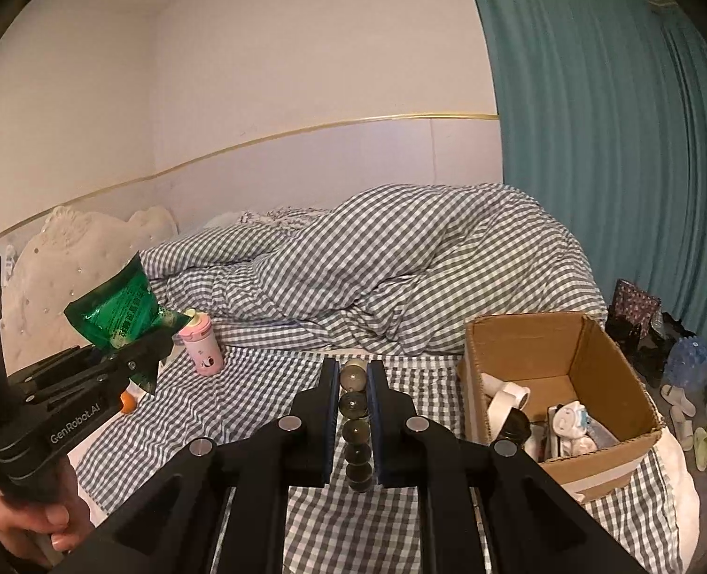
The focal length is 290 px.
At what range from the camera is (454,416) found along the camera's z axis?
0.431 m

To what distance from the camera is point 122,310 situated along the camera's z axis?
0.447 ft

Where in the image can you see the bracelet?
(355, 428)

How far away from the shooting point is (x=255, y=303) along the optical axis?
2.088 feet

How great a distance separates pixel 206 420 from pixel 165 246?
1.651 feet

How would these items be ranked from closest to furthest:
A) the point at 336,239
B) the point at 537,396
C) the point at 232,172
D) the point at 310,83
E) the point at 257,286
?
the point at 537,396
the point at 336,239
the point at 257,286
the point at 310,83
the point at 232,172

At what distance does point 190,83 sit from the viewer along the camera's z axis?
4.092 feet

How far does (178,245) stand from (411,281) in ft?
2.035

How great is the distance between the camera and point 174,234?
1.639 metres

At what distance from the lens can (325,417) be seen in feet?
0.277

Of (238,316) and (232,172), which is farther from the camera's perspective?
(232,172)

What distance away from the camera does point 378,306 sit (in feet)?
1.918

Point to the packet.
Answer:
[122,315]

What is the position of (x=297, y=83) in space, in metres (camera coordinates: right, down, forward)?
(-0.279, -1.025, 1.179)

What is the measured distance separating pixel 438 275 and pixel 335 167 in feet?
3.268

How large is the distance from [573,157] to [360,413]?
164.9cm

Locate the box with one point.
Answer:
[602, 348]

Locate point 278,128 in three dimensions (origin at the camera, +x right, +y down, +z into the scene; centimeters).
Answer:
(-38.3, -81.5, 130.4)

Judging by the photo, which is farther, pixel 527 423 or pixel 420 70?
pixel 420 70

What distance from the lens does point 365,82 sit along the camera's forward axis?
1125 millimetres
